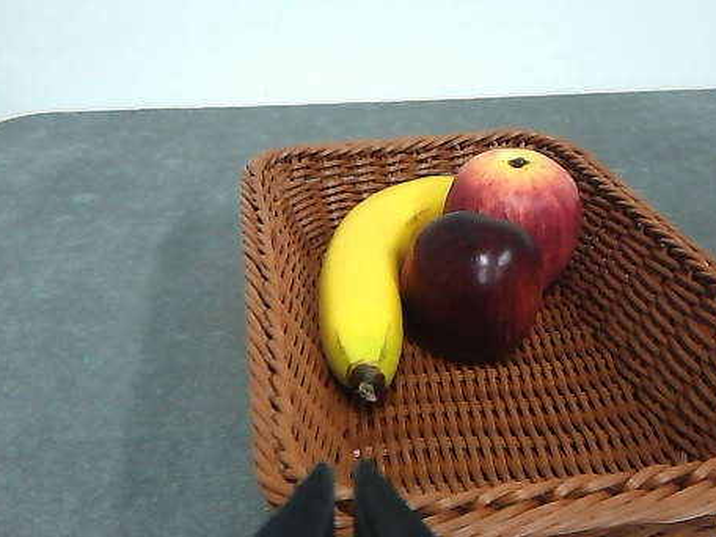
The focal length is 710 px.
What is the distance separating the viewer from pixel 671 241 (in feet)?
1.044

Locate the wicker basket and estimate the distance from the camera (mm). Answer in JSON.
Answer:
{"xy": [647, 390], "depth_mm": 300}

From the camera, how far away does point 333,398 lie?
291mm

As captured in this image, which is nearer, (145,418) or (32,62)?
(145,418)

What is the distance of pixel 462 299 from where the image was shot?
0.984ft

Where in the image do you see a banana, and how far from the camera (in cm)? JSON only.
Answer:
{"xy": [365, 288], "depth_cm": 31.0}

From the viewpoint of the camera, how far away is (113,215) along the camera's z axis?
0.495 metres

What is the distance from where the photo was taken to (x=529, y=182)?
1.132 feet

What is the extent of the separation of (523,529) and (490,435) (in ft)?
0.321

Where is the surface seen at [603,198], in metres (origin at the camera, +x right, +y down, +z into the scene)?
(0.126, -0.036, 0.372)

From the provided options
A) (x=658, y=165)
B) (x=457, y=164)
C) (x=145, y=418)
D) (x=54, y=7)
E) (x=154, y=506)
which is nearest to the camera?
(x=154, y=506)

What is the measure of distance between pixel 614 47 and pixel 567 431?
541 mm

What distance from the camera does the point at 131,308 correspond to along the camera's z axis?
0.389 m

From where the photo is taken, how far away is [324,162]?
0.426 m

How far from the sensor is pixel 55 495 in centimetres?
27.1

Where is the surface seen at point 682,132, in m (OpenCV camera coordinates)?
(0.279, -0.116, 0.631)

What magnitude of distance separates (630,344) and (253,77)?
1.622 ft

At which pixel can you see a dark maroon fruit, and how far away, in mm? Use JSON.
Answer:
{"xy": [473, 284], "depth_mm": 297}

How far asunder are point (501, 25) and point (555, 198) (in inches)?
16.08

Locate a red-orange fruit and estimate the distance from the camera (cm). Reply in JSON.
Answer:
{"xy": [522, 198], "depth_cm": 34.0}

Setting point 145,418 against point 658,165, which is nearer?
point 145,418
